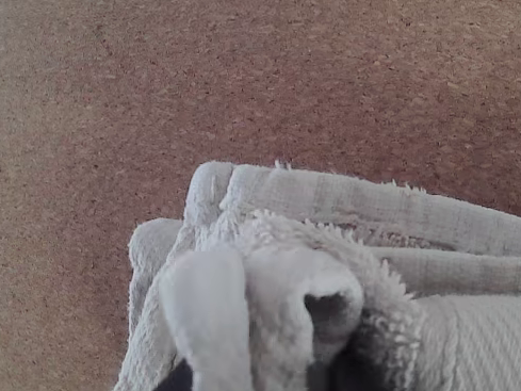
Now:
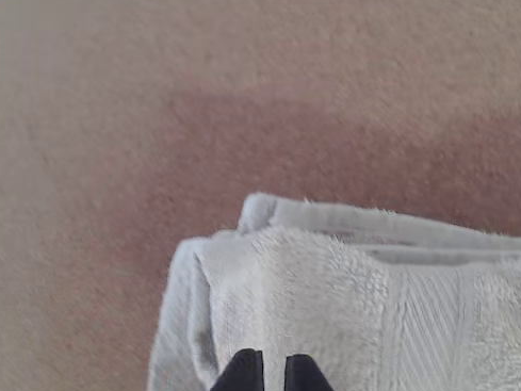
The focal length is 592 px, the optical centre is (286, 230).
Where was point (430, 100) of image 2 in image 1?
[473, 21]
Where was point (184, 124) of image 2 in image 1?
[114, 58]
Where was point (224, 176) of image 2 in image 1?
[164, 132]
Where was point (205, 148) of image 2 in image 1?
[139, 92]
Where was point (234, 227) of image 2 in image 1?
[180, 213]
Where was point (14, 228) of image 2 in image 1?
out of view
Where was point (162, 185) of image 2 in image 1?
[84, 146]
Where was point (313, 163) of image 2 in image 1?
[293, 112]
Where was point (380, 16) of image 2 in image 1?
out of view
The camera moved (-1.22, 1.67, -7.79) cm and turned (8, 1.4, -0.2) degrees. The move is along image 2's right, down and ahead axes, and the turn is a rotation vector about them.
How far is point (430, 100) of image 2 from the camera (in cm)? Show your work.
Match in image 1: (473, 21)
Lens distortion: too large to triangulate
Depth ≈ 21.6 cm
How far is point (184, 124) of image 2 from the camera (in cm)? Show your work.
Match in image 1: (114, 58)
Lens distortion: too large to triangulate
Depth ≈ 24.7 cm
